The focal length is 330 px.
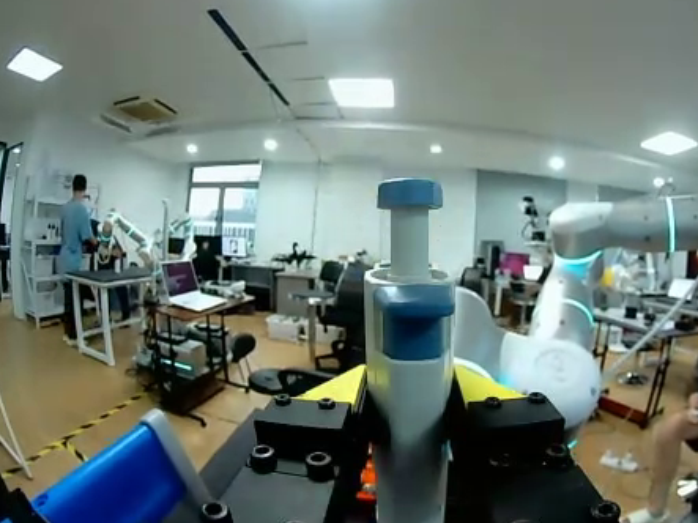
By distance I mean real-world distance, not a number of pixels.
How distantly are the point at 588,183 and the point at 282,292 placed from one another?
5.483m

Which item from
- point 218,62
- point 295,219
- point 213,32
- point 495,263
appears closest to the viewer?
point 213,32

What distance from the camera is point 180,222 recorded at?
3.139 m

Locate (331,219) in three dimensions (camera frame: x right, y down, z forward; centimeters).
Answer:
(-28.5, -66.7, 538.0)

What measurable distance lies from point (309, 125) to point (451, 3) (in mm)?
2516

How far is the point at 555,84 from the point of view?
86.07 inches

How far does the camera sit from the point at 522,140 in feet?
11.528

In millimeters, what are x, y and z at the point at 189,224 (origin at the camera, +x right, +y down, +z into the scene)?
(-1691, -359, 3234)

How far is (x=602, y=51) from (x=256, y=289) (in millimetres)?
5238

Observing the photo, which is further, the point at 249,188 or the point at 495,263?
the point at 249,188

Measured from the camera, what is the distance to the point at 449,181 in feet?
17.143

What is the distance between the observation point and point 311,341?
2749mm

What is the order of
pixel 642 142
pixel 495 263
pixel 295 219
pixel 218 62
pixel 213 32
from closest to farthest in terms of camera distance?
pixel 213 32, pixel 218 62, pixel 642 142, pixel 495 263, pixel 295 219

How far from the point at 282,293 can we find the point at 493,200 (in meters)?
3.656

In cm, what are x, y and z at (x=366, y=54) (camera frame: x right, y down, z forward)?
(7.7, -161.7, 226.7)

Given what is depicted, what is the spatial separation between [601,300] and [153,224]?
746.3 cm

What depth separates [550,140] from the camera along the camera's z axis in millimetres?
3405

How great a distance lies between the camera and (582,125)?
283.1 cm

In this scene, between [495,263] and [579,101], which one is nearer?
[579,101]

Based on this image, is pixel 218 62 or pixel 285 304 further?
pixel 285 304

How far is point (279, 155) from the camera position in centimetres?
516.6

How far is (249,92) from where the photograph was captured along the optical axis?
3.010 metres

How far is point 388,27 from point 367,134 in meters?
2.153
